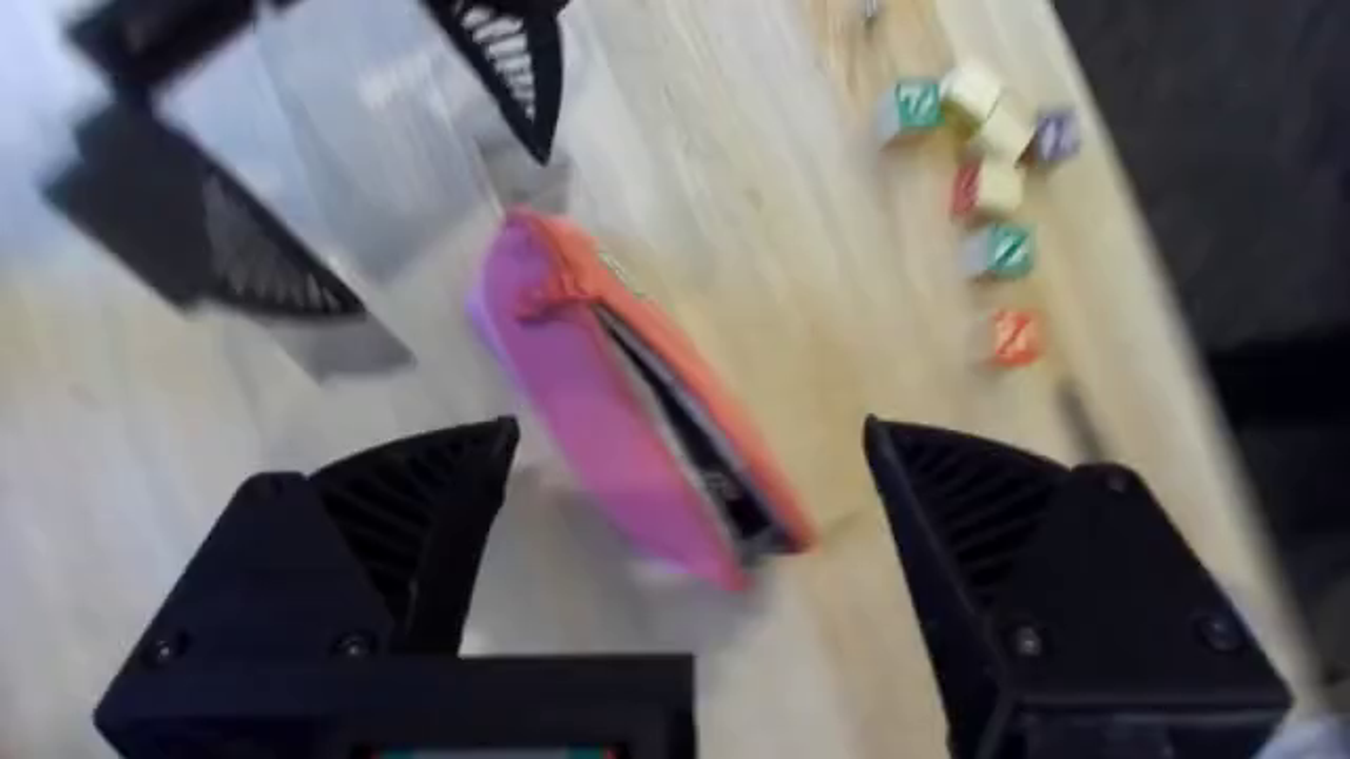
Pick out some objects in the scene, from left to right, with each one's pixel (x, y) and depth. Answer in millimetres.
1. pink zipper pouch: [657, 460]; 373 mm
2. yellow wooden block: [971, 91]; 486 mm
3. yellow wooden block: [984, 188]; 480 mm
4. yellow wooden block: [1009, 131]; 489 mm
5. red block: [1015, 342]; 471 mm
6. purple block: [1057, 138]; 496 mm

